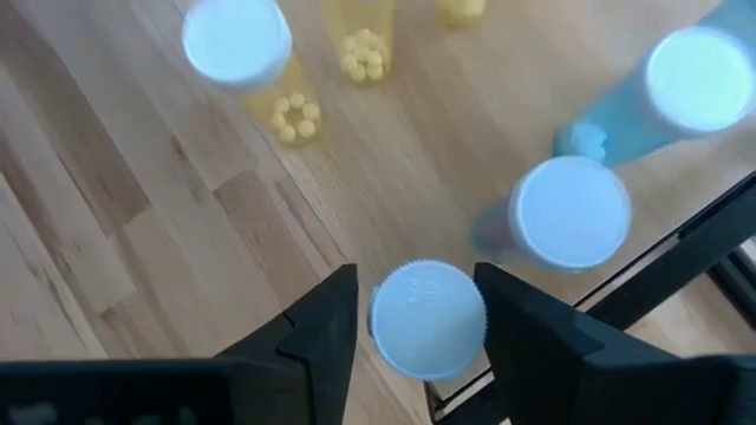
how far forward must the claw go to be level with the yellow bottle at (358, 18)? Around 7.7 centimeters forward.
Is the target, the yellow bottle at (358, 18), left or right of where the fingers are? Left.
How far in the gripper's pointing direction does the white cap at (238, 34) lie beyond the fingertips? About 0.8 centimeters.
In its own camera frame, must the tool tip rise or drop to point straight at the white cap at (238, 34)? It has to go up to point at the white cap at (238, 34).
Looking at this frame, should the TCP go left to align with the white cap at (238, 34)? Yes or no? Yes.
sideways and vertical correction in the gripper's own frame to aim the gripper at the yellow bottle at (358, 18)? The sideways and vertical offset from the gripper's axis to the yellow bottle at (358, 18) is 2.2 centimeters left and 7.6 centimeters up.
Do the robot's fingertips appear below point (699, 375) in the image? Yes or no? No.
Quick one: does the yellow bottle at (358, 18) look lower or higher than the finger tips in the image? The yellow bottle at (358, 18) is higher in the image.
